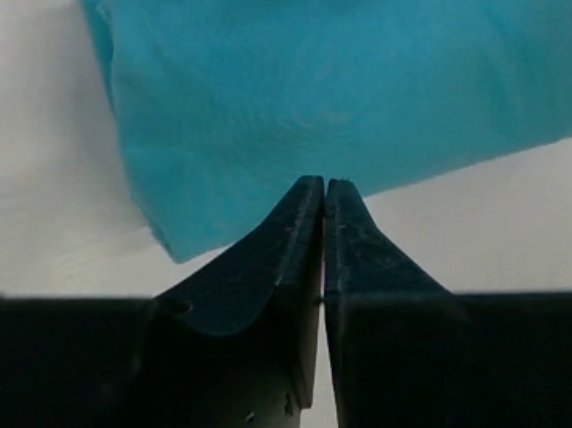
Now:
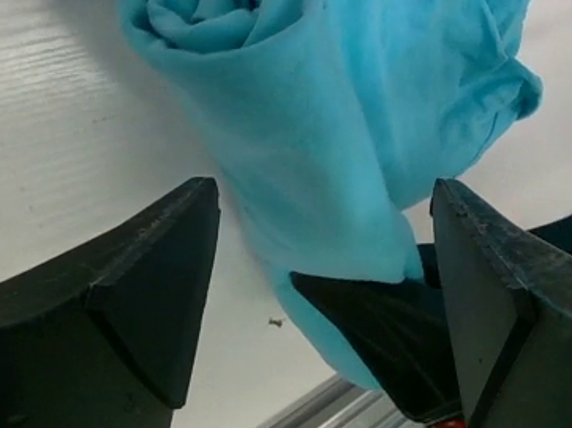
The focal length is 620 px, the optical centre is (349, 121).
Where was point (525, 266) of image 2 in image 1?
on the gripper
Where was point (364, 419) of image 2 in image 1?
out of view
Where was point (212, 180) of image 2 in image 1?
on the gripper
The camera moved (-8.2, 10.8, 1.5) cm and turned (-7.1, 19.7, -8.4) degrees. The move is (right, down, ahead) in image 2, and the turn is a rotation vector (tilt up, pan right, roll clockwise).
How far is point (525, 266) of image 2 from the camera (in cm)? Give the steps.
Same point in image 1: it moves with the camera, so can't triangulate
Estimated depth ≈ 8.9 cm
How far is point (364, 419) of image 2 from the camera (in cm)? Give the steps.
Same point in image 1: out of view, so can't triangulate
Estimated depth ≈ 43.3 cm
